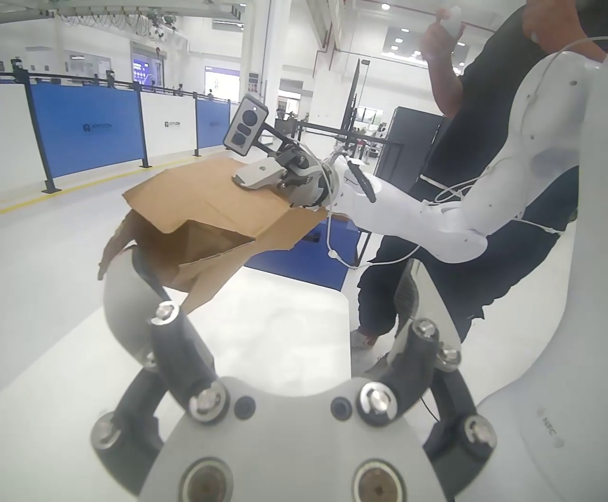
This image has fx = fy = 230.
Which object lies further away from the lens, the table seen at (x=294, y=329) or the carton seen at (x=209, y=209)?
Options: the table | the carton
the table
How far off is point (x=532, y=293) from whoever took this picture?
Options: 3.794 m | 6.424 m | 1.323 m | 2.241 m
2.241 m
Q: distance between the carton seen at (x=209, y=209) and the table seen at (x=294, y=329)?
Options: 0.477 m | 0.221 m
0.477 m
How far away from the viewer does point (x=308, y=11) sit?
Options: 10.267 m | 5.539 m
5.539 m
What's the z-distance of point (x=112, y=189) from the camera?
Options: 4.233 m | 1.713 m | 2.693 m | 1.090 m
2.693 m
